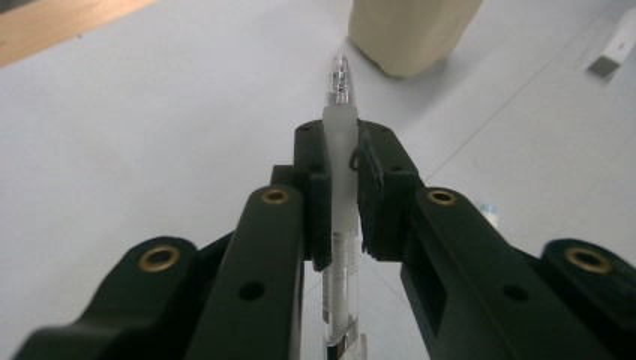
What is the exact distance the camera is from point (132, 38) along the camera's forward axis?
0.952 feet

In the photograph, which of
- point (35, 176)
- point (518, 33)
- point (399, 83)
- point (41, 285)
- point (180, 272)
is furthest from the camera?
point (518, 33)

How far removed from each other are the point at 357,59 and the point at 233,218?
180 millimetres

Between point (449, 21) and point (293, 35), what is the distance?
5.43 inches

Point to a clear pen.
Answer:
(339, 186)

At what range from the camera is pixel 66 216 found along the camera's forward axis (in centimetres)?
21.8

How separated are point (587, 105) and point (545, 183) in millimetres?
103

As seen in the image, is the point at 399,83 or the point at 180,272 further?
the point at 399,83

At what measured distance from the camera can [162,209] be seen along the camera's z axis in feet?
0.737

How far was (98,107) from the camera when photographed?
0.257 meters

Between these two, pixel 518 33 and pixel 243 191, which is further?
pixel 518 33

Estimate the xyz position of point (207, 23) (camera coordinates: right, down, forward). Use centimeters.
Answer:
(-10.4, -14.7, 30.4)

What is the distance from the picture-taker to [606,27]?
0.340 m

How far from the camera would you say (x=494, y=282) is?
5.6 cm

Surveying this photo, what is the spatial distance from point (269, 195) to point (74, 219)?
8.08 inches

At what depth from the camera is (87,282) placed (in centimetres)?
20.2

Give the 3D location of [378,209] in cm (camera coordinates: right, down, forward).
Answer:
(1.6, 0.8, 8.5)

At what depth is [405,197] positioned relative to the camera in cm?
8.4
